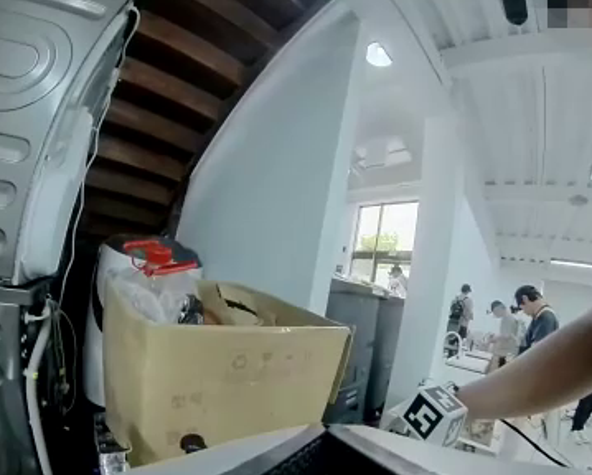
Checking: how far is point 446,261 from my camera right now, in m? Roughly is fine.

1.30

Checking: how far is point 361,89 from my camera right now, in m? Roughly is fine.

1.12

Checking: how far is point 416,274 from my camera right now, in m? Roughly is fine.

1.41

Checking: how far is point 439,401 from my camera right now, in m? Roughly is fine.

0.26

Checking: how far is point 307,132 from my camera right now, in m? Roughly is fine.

1.16

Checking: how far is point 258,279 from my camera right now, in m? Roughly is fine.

1.12

